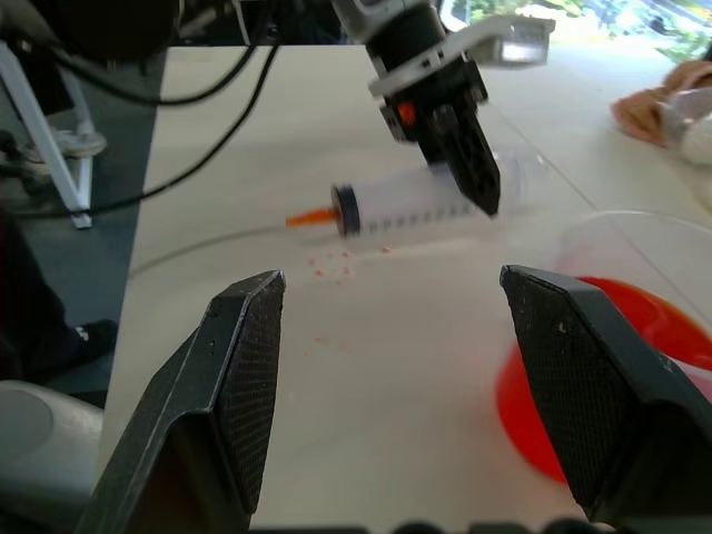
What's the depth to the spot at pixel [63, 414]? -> About 0.364 metres from the camera.
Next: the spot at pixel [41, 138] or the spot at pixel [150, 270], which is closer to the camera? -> The spot at pixel [150, 270] is nearer the lens.
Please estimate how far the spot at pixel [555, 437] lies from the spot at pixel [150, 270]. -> They're about 0.274 metres apart.
